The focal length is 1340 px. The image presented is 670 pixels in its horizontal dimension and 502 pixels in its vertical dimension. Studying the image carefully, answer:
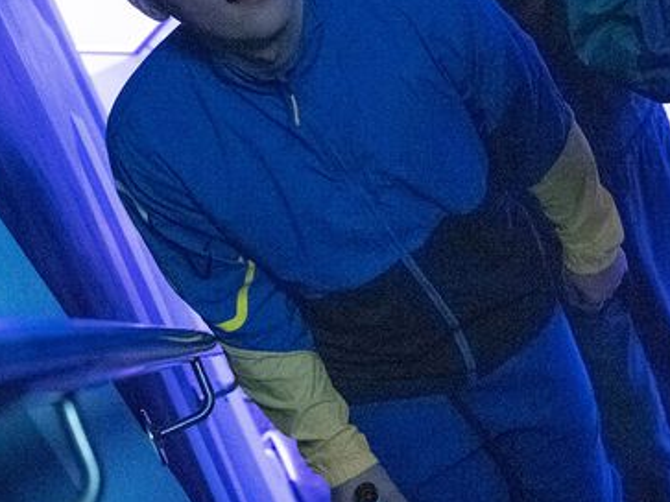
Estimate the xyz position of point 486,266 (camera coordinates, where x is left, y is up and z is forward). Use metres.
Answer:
(-0.26, -0.03, 2.28)

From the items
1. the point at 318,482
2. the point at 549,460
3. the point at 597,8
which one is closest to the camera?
the point at 597,8

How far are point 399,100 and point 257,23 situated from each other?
0.26 metres

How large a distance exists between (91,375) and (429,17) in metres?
0.99

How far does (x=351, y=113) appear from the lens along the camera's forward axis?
2.12 m

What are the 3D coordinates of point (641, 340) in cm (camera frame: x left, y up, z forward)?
(-72, -22, 315)

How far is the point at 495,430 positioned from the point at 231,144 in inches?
28.1

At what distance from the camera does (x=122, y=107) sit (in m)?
2.15

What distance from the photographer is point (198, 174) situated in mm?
2125

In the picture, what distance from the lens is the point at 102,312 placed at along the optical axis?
2593 mm

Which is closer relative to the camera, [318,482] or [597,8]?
[597,8]

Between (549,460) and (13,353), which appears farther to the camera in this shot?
(549,460)

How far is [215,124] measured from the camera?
2.13 metres

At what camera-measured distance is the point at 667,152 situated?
2.99 metres

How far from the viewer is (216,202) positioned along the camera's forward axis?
2144 mm

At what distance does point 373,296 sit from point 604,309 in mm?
720

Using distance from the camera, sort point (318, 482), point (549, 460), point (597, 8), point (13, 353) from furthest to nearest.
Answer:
point (318, 482) > point (549, 460) > point (597, 8) > point (13, 353)

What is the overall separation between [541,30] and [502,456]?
0.88 metres

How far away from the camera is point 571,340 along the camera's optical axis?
2.47 metres

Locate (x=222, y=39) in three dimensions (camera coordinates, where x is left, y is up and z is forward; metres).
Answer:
(0.16, 0.32, 2.05)

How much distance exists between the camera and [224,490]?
3.04 meters

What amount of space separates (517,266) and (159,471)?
2.16 ft

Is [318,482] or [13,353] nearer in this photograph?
[13,353]
